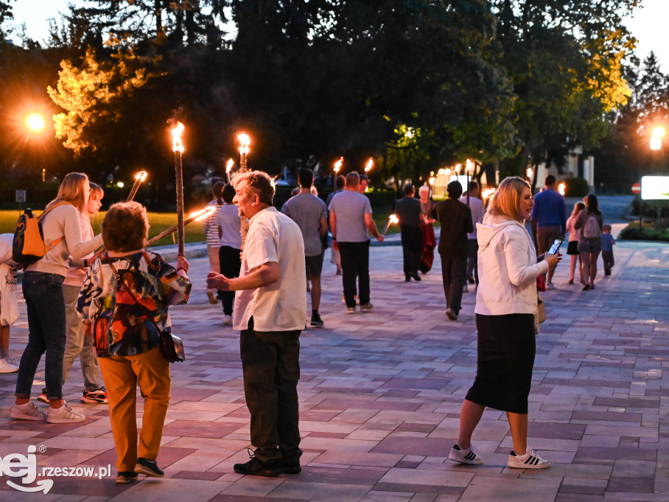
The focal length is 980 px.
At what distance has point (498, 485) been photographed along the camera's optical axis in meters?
5.39

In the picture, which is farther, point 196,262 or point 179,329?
point 196,262

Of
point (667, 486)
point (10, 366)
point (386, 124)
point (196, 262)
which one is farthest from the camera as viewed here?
point (386, 124)

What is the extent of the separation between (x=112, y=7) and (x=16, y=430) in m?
39.9

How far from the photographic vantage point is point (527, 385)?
18.6 feet

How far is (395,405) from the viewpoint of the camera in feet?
24.8

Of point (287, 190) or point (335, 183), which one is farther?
point (287, 190)

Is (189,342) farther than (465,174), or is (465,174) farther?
(465,174)

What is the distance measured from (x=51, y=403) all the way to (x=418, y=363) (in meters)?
3.83

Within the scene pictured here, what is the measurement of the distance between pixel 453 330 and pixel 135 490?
6999 millimetres

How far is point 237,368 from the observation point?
30.0ft

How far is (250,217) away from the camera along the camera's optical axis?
574 cm

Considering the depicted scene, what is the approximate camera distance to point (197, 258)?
959 inches

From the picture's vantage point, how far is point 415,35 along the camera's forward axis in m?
40.2

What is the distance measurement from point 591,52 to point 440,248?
4113cm

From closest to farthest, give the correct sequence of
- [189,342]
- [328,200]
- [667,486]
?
[667,486] → [189,342] → [328,200]

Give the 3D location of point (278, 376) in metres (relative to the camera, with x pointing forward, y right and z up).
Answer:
(5.68, -0.33, -0.73)

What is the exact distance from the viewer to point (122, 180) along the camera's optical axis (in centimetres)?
5128

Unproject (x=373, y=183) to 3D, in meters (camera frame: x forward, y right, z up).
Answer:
(71.29, 2.83, 4.95)

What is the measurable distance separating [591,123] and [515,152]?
17.9ft

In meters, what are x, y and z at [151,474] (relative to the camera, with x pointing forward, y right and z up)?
(5.46, -1.02, -1.25)

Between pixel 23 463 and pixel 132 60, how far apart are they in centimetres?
3775

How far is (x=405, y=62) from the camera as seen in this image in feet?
135
